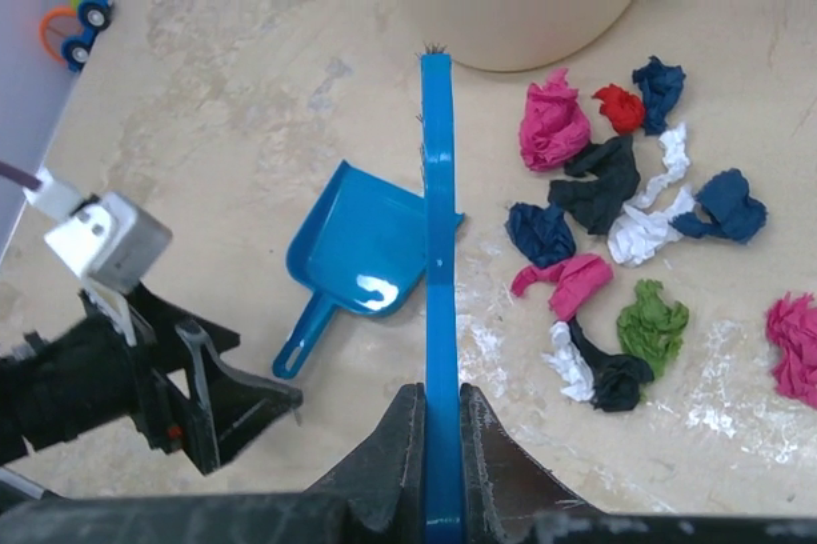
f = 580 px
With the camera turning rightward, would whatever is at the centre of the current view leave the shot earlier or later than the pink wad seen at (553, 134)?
earlier
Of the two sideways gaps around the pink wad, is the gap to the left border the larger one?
yes
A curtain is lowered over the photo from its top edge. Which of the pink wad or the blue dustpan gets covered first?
the pink wad
